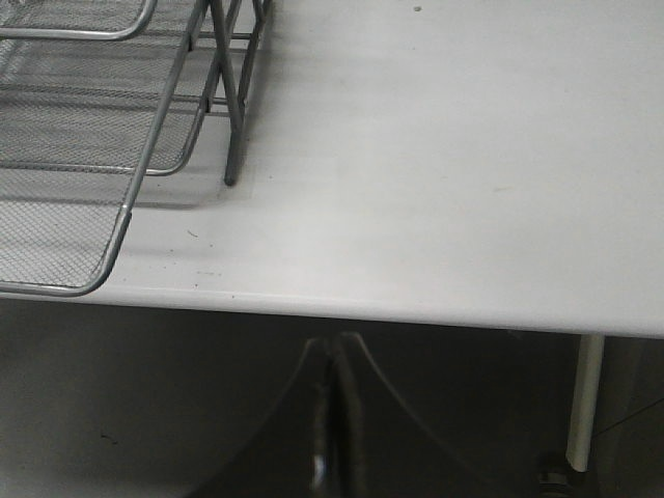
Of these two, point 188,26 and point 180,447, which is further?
point 180,447

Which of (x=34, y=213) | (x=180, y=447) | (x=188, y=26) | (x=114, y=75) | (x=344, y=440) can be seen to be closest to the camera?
(x=344, y=440)

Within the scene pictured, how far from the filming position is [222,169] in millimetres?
471

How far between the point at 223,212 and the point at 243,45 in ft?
0.67

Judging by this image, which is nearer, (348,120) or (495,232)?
(495,232)

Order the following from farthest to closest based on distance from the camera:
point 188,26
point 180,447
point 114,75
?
point 180,447
point 114,75
point 188,26

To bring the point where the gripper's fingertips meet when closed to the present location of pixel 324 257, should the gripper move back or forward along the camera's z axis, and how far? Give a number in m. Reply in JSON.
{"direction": "forward", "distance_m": 0.304}

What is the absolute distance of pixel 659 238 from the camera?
426mm

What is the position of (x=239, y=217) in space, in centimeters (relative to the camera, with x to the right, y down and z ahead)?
(-7.8, -1.7, 44.3)

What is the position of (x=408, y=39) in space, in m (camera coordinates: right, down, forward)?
(0.087, -0.217, 0.566)

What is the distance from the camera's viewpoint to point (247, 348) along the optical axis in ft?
3.61

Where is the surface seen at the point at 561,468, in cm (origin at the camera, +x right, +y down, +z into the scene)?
(41.4, 41.1, 91.7)

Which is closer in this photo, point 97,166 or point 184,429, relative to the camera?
point 97,166

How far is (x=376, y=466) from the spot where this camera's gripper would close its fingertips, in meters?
0.05

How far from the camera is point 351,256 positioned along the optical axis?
1.381ft

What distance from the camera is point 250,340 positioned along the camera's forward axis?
42.51 inches

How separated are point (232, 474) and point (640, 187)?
0.49m

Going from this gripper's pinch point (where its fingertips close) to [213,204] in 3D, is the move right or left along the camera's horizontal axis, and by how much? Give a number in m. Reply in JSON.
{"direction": "left", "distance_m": 0.105}

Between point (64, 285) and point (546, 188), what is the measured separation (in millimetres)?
386

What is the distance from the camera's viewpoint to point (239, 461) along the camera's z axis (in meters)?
0.07

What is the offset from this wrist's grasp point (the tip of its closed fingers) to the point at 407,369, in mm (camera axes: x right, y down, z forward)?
(151, 229, 888)

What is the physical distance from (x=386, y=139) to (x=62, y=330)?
3.207ft

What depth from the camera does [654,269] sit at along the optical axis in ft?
1.35

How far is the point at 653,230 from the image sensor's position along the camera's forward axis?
42.9 cm

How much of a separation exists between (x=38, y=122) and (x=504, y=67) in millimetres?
471

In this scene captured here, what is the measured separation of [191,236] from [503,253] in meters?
0.26

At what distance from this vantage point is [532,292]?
40.1 centimetres
